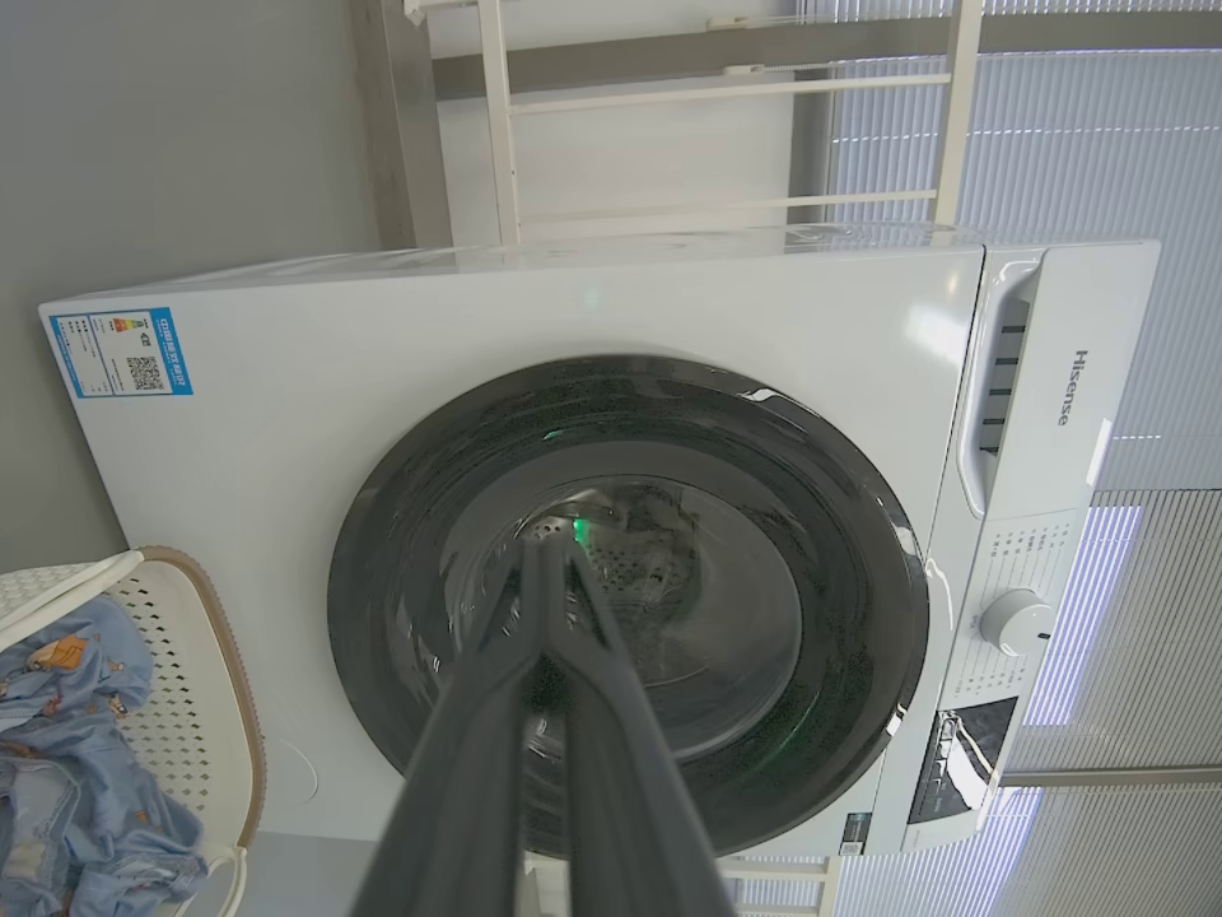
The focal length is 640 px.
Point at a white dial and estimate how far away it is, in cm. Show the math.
Position in the image: (1016, 622)
Opposite edges: (998, 647), (1039, 597)
Span in the image = √((1039 − 998)² + (647 − 597)²) = 65 px
Physical span ≈ 4.8 cm
Depth = focal length × physical span ÷ span in the image = 640 × 4.8 ÷ 65 = 47.3 cm
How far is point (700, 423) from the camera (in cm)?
40.6
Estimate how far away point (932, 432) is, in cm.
41.3
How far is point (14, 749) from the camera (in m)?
0.377
